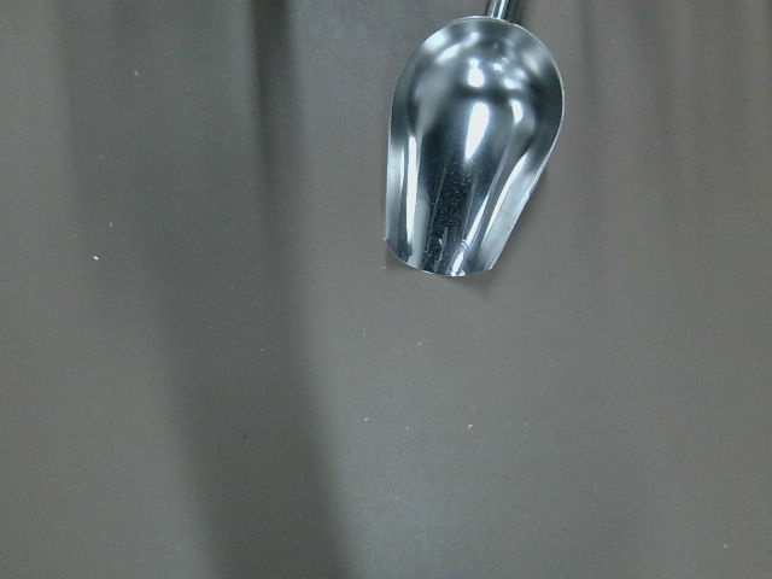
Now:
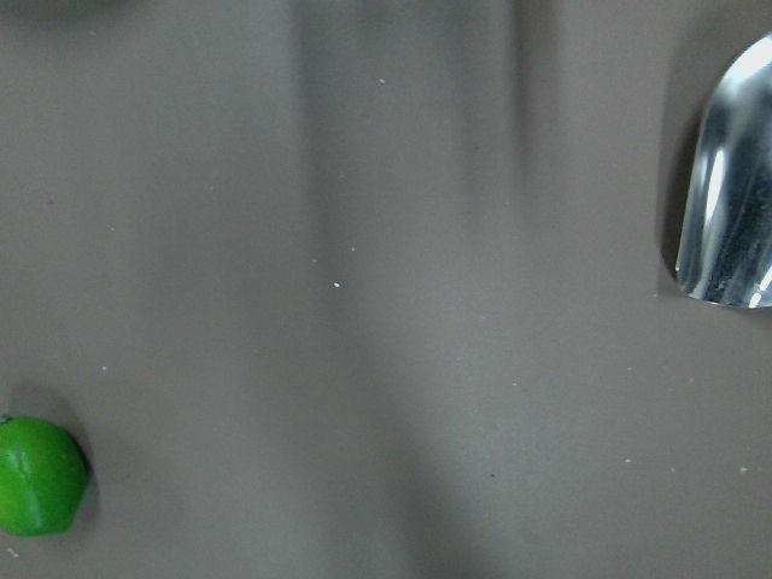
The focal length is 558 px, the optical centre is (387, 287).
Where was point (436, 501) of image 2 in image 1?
[192, 461]
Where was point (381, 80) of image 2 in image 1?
[137, 71]
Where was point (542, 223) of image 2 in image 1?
[283, 202]
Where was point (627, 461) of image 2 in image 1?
[367, 419]
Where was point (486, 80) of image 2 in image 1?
[231, 73]
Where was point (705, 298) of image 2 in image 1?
[422, 267]
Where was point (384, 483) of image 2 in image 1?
[143, 444]
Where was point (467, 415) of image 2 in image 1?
[220, 378]
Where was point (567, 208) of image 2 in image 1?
[305, 188]
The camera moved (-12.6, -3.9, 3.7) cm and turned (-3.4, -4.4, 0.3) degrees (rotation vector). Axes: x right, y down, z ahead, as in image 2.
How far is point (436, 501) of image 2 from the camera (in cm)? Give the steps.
In image 1: (192, 461)
Lens distortion: small
Corrected for the turn = (192, 461) rotated by (3.4, 4.4, -0.3) degrees = (242, 423)
Disparity in x = 242 - 436 = -194 px
Pixels from centre = 242 - 387 = -145 px
Depth = (focal length * move right - pixels from centre * move ahead) / disparity = (558 * (-12.6) - (-145) * 3.7) / (-194) = (-7030.8 - (-536.5)) / (-194) = -6494.3 / (-194) = 33.5 cm
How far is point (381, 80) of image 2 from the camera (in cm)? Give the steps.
In image 1: (137, 71)
Lens distortion: small
Corrected for the turn = (137, 71) rotated by (3.4, 4.4, -0.3) degrees = (180, 41)
Disparity in x = 180 - 381 = -201 px
Pixels from centre = 180 - 387 = -207 px
Depth = (focal length * move right - pixels from centre * move ahead) / disparity = (558 * (-12.6) - (-207) * 3.7) / (-201) = (-7030.8 - (-765.9)) / (-201) = -6264.9 / (-201) = 31.2 cm
